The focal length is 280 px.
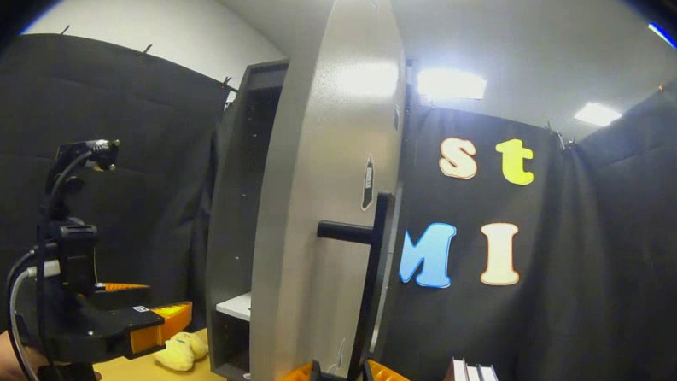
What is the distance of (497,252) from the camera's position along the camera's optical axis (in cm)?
69.5

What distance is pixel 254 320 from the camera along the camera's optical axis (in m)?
0.097

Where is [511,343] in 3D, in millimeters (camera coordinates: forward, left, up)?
(589, -544, -500)

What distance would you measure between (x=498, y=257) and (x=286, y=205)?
0.796 meters

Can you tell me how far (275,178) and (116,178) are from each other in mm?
738

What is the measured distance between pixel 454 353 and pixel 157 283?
0.945 m

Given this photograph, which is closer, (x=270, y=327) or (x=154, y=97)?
(x=270, y=327)

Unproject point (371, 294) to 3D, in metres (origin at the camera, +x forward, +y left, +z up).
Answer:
(0.107, -0.014, -0.049)

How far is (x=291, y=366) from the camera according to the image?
0.100 m

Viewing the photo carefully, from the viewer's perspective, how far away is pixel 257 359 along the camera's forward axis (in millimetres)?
94

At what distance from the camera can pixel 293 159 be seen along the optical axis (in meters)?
0.103

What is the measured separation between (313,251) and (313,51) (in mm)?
105

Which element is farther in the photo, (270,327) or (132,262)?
(132,262)

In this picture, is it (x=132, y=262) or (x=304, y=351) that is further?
(x=132, y=262)

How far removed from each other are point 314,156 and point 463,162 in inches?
30.34

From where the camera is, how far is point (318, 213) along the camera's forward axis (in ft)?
0.403

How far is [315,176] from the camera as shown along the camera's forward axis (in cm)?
11.8

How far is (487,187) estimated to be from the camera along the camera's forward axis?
0.755 metres

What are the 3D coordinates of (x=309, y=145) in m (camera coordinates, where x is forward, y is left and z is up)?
(0.111, 0.012, 0.021)

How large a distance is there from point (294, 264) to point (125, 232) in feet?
2.460

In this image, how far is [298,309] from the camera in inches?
4.28
